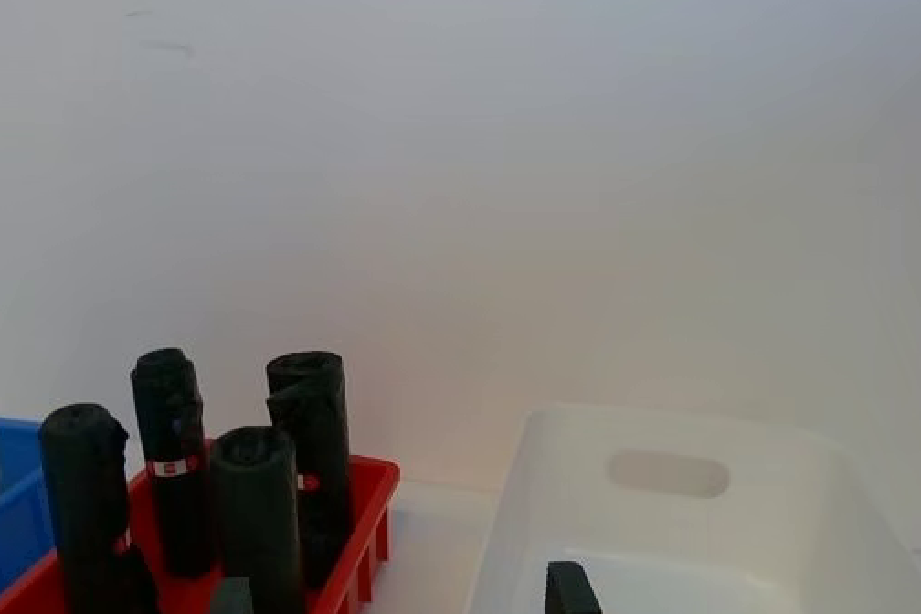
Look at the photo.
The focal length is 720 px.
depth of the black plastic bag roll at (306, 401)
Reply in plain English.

The black plastic bag roll at (306, 401) lies at roughly 42.7 centimeters from the camera.

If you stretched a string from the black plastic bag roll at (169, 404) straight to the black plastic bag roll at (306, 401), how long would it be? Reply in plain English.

The actual distance between the black plastic bag roll at (169, 404) and the black plastic bag roll at (306, 401) is close to 9.1 centimeters.

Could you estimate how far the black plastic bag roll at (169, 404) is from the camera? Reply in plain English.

Measured from the camera, the black plastic bag roll at (169, 404) is 45.0 centimeters away.

